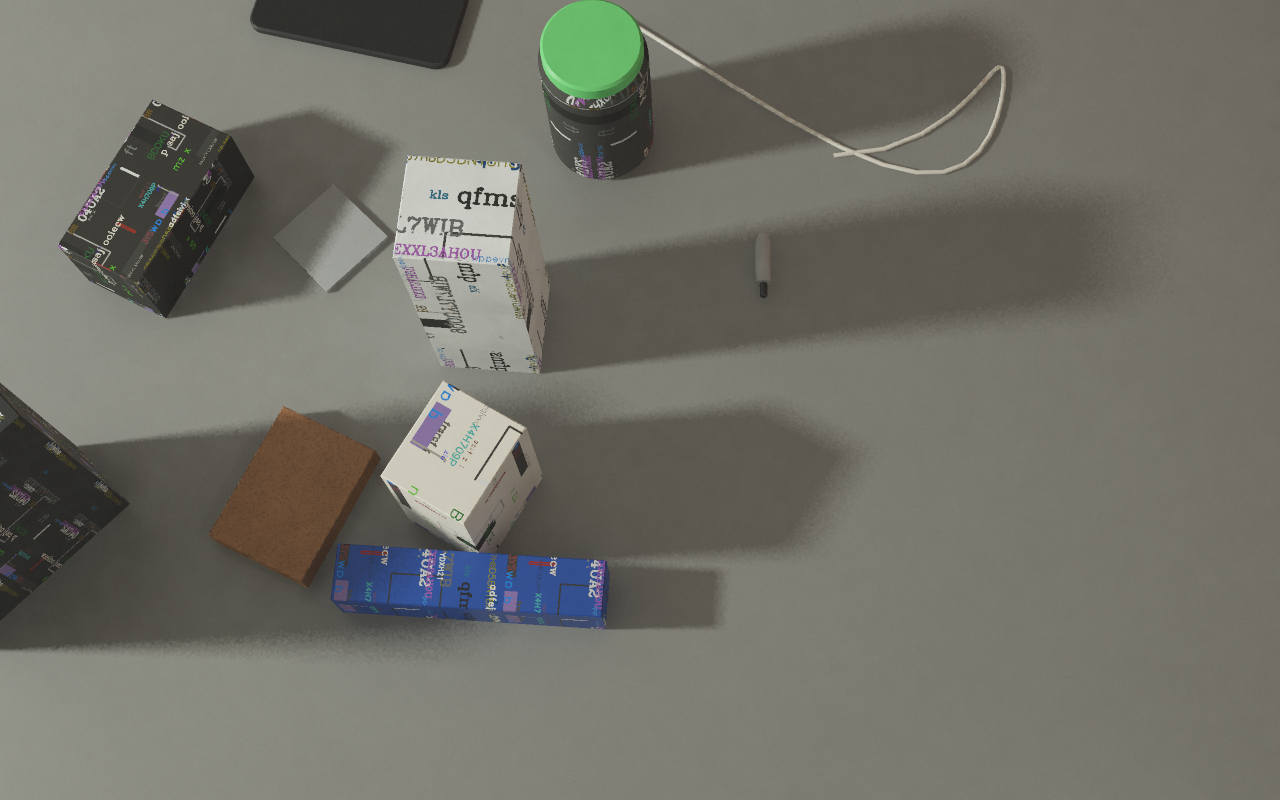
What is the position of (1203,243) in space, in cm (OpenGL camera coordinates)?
(41.1, 11.4, -129.3)

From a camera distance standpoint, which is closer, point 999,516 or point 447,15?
point 999,516

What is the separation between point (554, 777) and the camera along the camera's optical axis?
3.914ft

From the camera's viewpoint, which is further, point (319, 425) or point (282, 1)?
point (282, 1)

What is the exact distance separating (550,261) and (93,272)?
33.0 centimetres

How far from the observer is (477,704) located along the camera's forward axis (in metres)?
1.210

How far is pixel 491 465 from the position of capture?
1136 mm

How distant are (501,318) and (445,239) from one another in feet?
0.329

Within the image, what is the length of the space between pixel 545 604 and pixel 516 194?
0.912ft

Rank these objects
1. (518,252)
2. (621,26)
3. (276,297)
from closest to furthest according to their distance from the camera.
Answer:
1. (518,252)
2. (621,26)
3. (276,297)

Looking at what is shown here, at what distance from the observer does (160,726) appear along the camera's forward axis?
47.79 inches

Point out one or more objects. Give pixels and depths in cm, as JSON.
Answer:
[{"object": "jar", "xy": [597, 88], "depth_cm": 119.5}]

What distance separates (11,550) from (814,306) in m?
0.581

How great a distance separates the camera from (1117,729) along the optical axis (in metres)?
1.189

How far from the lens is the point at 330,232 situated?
4.322ft

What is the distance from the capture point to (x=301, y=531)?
4.031 feet

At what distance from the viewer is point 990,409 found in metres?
1.261

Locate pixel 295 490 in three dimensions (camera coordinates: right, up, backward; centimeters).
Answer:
(-24.1, -6.3, -123.8)
